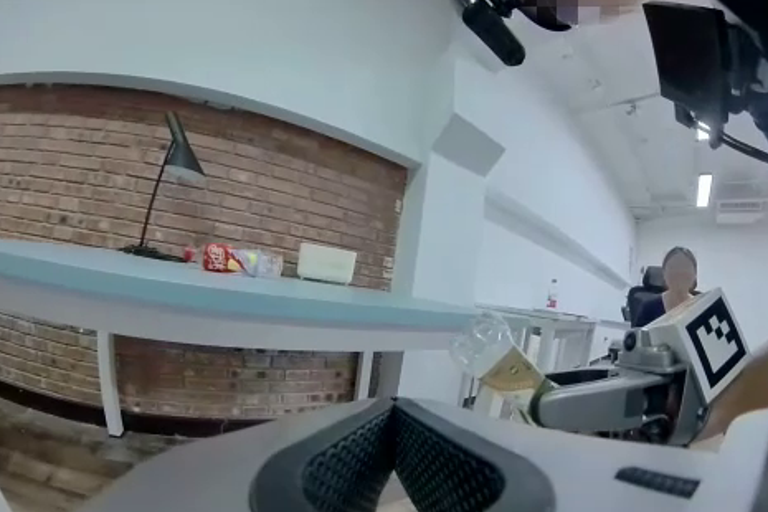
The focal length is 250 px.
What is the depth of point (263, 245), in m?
0.946
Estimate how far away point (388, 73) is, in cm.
104.8
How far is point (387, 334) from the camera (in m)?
0.357
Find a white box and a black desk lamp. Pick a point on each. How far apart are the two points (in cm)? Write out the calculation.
White box: at (317, 263), depth ≈ 85.5 cm
Black desk lamp: at (182, 165), depth ≈ 59.0 cm
Gap across the image ≈ 47.8 cm
Depth gap = 85.5 - 59.0 = 26.5 cm
Total distance = √(gap across the image² + depth gap²) = √(47.8² + 26.5²) = 54.7 cm
